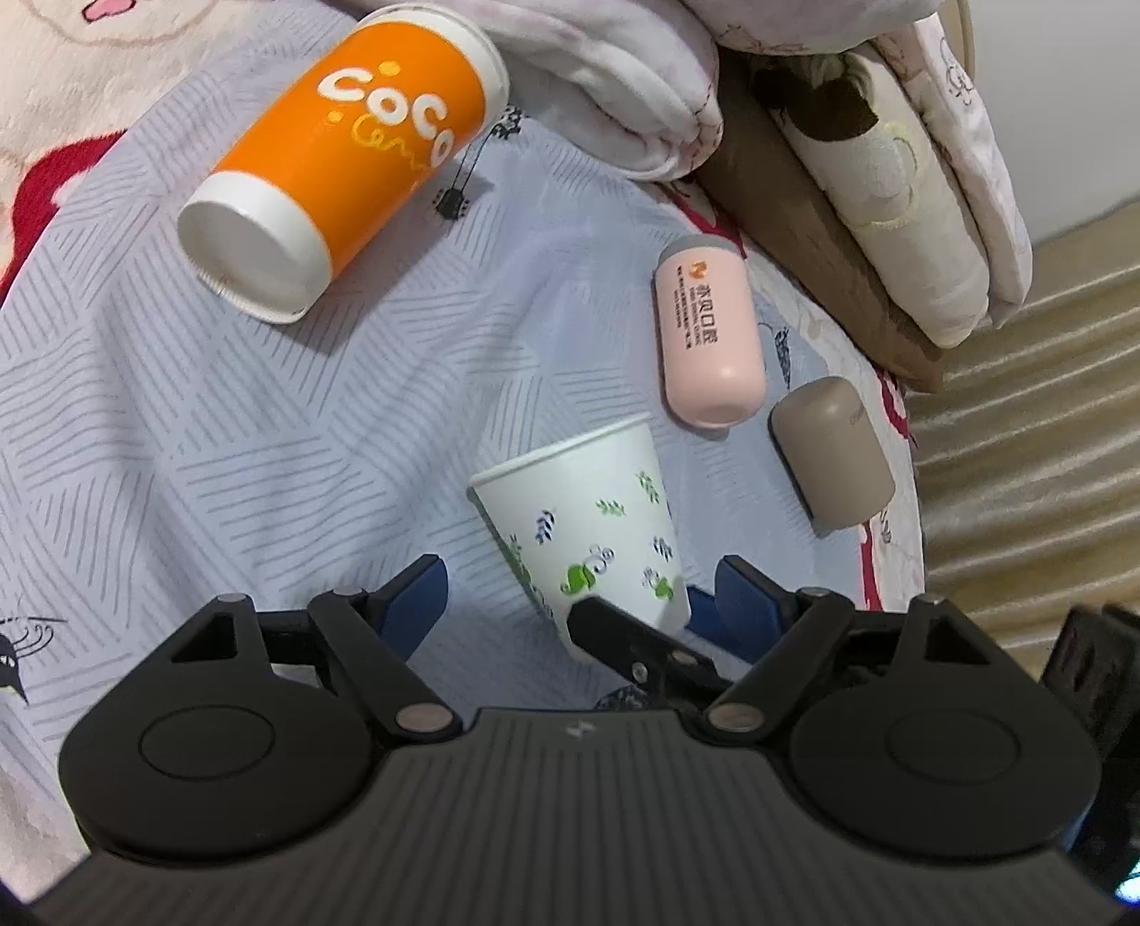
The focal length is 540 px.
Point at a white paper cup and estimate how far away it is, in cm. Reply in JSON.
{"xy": [579, 509], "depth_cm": 17.6}
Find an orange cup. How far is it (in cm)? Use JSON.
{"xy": [342, 149], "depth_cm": 13.9}
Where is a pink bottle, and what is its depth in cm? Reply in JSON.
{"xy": [710, 339], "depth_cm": 28.3}
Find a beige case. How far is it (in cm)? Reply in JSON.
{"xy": [828, 445], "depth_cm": 35.8}
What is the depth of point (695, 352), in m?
0.285
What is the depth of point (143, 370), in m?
0.133
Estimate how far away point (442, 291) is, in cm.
22.8
